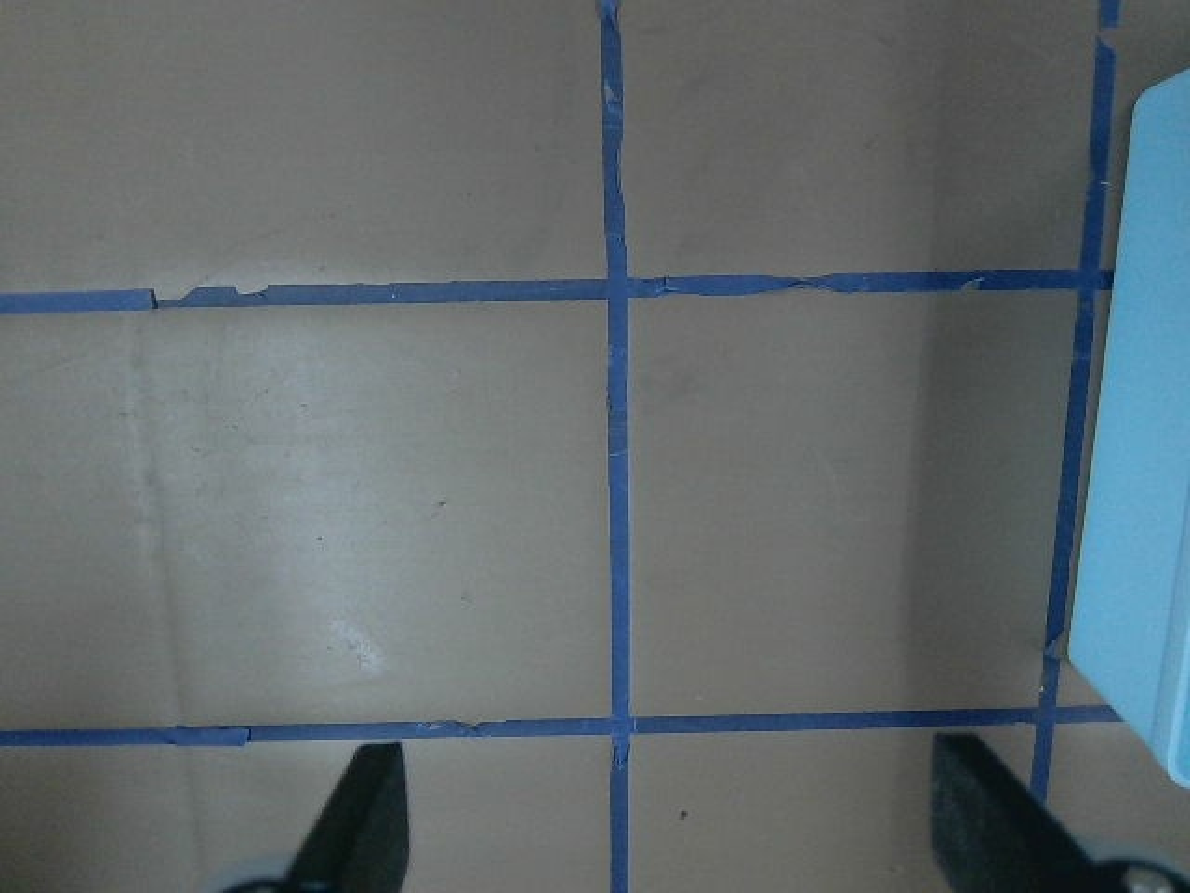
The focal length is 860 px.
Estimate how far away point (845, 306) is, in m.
0.435
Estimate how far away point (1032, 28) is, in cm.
40.8
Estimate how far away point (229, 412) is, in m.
0.443
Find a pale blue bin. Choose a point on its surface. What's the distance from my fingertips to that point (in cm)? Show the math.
Where the fingertips would meet: at (662, 758), depth ~ 16.0 cm
Pale blue bin: at (1129, 637), depth ~ 41.5 cm
Ahead = object depth - fingertip depth = 41.5 - 16.0 = 25.5 cm
Right of the fingertips ~ 24.4 cm
Down from the fingertips ~ 3.4 cm
Distance = sqrt(ahead**2 + right**2 + down**2) = sqrt(25.5**2 + 24.4**2 + 3.4**2) = 35.5 cm
